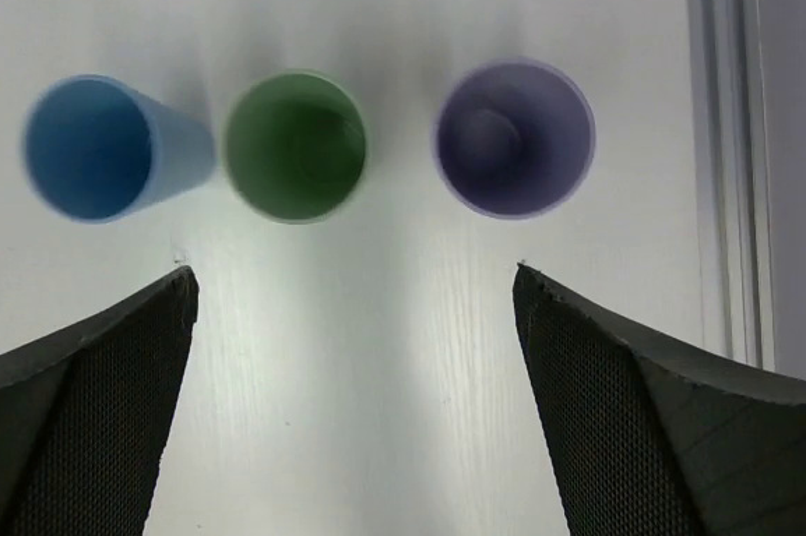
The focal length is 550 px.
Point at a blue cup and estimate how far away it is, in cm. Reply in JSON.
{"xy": [108, 152], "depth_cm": 39.2}
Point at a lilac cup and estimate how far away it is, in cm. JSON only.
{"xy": [516, 126], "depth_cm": 41.2}
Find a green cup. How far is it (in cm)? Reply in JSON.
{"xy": [295, 133], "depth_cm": 41.9}
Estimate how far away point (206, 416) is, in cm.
45.8
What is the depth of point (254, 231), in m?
0.444
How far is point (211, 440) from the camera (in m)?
0.459
